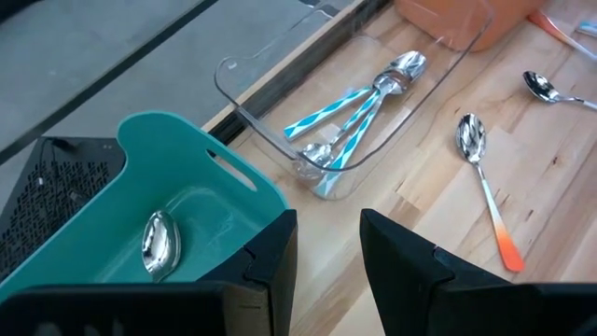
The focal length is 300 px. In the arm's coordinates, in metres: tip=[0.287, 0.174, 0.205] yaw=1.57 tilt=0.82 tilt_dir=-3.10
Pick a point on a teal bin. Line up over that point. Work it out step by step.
Teal bin: pixel (222, 205)
Going straight down, the gripper lands at: (323, 288)
Offset right in the picture ≈ -0.108 m
Offset up in the picture ≈ 0.085 m
Picture right, in the arm's axes = (cos(yaw), sin(yaw)) = (cos(1.57), sin(1.57)) = (0.001, 1.000)
Picture up, in the arm's axes = (-sin(yaw), cos(yaw)) = (-1.000, 0.001)
Move = offset right × picture right + offset up × picture up = -0.108 × (0.001, 1.000) + 0.085 × (-1.000, 0.001) = (-0.085, -0.108) m
Target = tip + move = (0.287, 0.174) + (-0.085, -0.108) = (0.202, 0.066) m
Distance to move = √((-0.085)² + (-0.108)²) = 0.137 m
Already lined up (within 0.02 m)? 0.137 ≥ 0.02, so no
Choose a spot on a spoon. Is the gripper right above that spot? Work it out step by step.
Spoon: pixel (471, 138)
Going straight down, the gripper lands at: (323, 288)
Offset right in the picture ≈ 0.170 m
Offset up in the picture ≈ 0.152 m
Picture right, in the arm's axes = (cos(yaw), sin(yaw)) = (cos(1.57), sin(1.57)) = (0.001, 1.000)
Picture up, in the arm's axes = (-sin(yaw), cos(yaw)) = (-1.000, 0.001)
Move = offset right × picture right + offset up × picture up = 0.170 × (0.001, 1.000) + 0.152 × (-1.000, 0.001) = (-0.152, 0.170) m
Target = tip + move = (0.287, 0.174) + (-0.152, 0.170) = (0.135, 0.344) m
Distance to move = √((-0.152)² + 0.170²) = 0.228 m
Lined up (within 0.02 m)? 0.228 ≥ 0.02, so no
